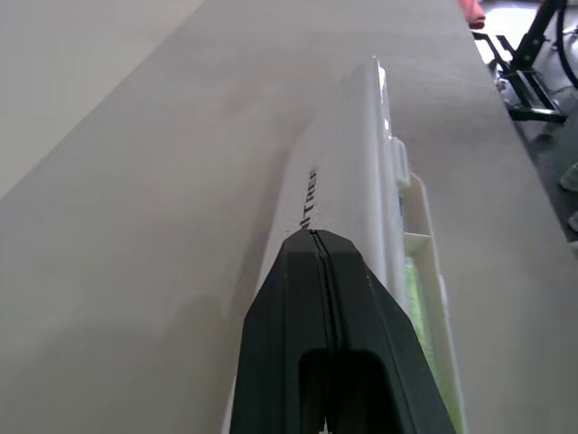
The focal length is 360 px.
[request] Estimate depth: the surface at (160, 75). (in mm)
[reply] 338 millimeters
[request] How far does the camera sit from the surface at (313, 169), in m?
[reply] 0.181 meters
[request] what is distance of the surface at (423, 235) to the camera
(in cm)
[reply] 18.1 centimeters
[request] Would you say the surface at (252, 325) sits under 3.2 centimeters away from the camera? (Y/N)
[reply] N
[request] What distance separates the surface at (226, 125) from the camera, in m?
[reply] 0.280 meters
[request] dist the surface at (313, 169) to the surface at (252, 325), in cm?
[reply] 12.5 centimeters
